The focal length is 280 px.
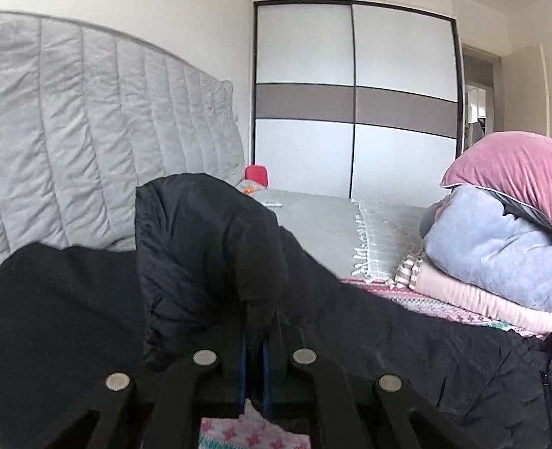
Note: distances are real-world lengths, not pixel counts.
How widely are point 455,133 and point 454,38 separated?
0.873 metres

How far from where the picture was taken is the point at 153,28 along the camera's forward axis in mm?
763

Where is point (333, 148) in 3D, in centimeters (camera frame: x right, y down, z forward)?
(45.0, -58.4, 209.2)

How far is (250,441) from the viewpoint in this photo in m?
0.251

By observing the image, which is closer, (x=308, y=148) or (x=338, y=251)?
(x=338, y=251)

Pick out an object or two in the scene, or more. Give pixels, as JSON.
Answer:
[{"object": "black quilted jacket", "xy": [423, 325]}]

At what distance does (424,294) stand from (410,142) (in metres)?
1.785

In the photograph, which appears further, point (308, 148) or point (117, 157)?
point (308, 148)

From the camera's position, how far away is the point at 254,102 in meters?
2.051

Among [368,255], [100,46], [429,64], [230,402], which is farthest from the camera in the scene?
[429,64]

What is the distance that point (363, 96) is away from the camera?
194.3 centimetres

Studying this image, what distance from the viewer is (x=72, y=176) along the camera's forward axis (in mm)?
496

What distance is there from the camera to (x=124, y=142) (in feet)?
2.166

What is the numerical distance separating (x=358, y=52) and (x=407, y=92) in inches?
19.04

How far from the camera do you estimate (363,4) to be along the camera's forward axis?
169.0cm

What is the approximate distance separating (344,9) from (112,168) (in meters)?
2.160

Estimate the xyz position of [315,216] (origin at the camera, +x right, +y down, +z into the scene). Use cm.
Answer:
(16.3, -3.3, 116.5)

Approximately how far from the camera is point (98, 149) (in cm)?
57.2
